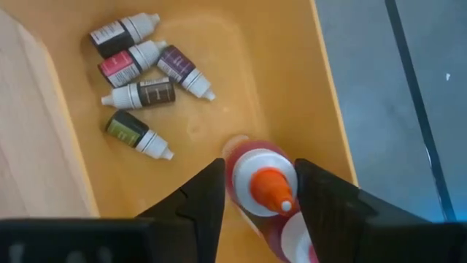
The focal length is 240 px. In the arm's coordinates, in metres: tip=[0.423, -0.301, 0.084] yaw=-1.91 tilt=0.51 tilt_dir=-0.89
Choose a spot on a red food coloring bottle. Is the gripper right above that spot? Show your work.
Red food coloring bottle: at (263, 179)
Spot straight below the gripper: (256, 171)
Error right in the image ≈ -0.005 m (as if seen from straight overhead; perspective puts the point's pixel right of the landing spot)
Error up in the image ≈ -0.002 m
Image right, in the arm's axes = (cos(yaw), sin(yaw)) = (cos(-1.91), sin(-1.91)) = (-0.333, -0.943)
Image up, in the arm's axes = (-sin(yaw), cos(yaw)) = (0.943, -0.333)
Move = error right × image right + error up × image up = -0.005 × (-0.333, -0.943) + (-0.002) × (0.943, -0.333) = (0.000, 0.005) m
Goal = tip + move = (0.423, -0.301) + (0.000, 0.005) = (0.423, -0.296) m
Length of the move = √(0.000² + 0.005²) = 0.005 m
Lined up (within 0.02 m)? 0.005 < 0.02, so yes
